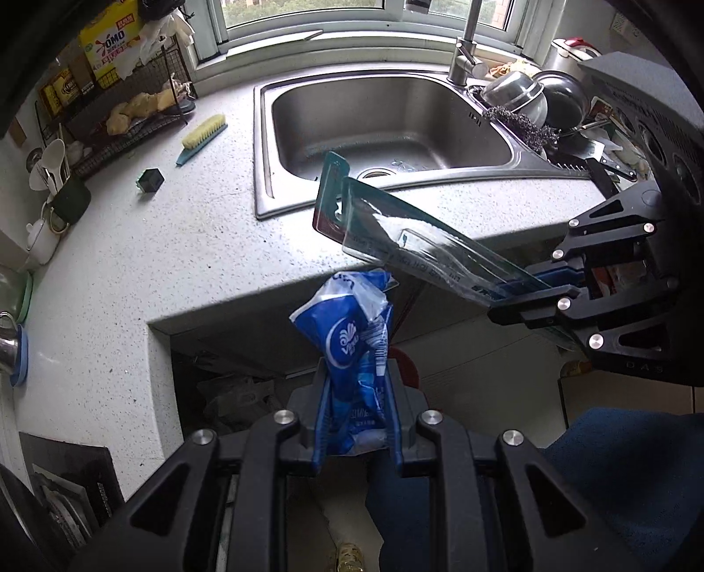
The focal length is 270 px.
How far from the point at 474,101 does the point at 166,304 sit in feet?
2.136

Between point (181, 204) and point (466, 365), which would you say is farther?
point (466, 365)

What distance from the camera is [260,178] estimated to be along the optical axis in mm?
299

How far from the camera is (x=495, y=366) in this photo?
98.3cm

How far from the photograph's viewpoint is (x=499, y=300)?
0.116 metres

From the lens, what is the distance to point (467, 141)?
479mm

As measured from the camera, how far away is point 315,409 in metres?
0.082

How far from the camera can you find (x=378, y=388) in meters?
0.104

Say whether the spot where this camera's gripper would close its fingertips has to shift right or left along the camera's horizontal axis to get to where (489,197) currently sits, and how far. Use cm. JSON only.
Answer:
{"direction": "right", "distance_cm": 17.0}

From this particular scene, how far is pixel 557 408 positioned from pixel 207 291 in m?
1.375

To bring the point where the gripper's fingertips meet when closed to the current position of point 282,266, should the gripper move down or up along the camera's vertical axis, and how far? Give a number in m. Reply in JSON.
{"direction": "up", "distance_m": 0.064}

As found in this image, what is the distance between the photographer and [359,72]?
0.450 m

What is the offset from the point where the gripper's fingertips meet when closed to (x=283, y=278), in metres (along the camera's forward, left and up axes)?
(0.123, 0.071, 0.052)

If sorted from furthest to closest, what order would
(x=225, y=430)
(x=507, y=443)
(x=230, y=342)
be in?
(x=225, y=430), (x=230, y=342), (x=507, y=443)

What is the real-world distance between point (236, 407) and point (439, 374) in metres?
0.724

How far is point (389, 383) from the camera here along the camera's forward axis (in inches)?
3.81

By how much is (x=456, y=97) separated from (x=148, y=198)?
62.8 centimetres

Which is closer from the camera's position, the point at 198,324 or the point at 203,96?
the point at 198,324

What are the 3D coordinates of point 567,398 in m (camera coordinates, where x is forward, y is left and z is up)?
(0.900, -0.983, -0.477)

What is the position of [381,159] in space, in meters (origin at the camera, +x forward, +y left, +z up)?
(0.588, -0.060, 0.330)

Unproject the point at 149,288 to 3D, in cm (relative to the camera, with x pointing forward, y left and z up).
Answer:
(24.9, 24.5, 1.0)

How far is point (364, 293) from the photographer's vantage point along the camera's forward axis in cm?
10.6

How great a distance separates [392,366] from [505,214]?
11.15 inches

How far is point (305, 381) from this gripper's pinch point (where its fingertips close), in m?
0.824

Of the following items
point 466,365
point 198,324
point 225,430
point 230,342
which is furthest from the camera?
point 466,365

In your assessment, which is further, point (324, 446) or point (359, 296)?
point (359, 296)

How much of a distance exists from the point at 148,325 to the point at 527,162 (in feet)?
1.922
